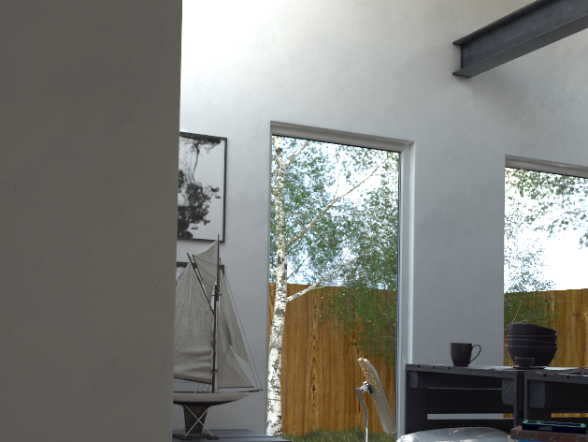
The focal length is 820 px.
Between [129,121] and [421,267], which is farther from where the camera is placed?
[421,267]

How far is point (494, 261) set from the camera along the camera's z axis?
5349 mm

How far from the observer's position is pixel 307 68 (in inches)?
192

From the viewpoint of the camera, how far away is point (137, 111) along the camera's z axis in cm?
246

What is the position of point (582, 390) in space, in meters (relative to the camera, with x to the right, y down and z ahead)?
(1.14, 0.68, 3.35)

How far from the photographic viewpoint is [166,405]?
94.0 inches

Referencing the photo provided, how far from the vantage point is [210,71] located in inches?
180

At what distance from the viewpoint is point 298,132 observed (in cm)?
486

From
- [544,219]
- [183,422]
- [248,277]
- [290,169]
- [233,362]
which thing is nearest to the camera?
[233,362]

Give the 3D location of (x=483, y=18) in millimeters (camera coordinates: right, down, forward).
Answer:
(1210, -1275, 5528)

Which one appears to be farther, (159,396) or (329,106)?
(329,106)

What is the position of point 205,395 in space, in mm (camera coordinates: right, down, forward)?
(-424, 822, 3784)

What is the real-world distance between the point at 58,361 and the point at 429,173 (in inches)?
133

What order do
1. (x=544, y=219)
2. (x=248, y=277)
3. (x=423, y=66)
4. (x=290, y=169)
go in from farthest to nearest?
(x=544, y=219) → (x=423, y=66) → (x=290, y=169) → (x=248, y=277)

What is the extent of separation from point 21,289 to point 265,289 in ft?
7.96

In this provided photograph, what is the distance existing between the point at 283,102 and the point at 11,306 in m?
2.81

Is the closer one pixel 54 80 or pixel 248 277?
pixel 54 80

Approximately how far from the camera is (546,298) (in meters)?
5.61

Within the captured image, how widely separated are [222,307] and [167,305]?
5.03 ft

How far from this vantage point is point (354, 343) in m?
4.91

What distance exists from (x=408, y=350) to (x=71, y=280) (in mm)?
3082

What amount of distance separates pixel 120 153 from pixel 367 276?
2809 mm

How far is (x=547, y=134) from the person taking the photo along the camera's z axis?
567 centimetres
